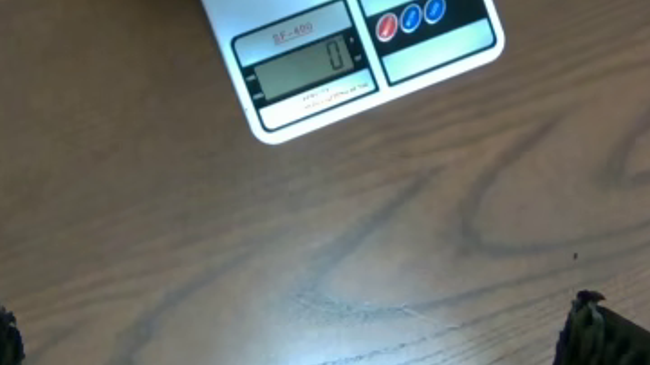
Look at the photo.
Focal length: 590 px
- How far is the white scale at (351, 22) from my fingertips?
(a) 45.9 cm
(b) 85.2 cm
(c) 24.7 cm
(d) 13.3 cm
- c
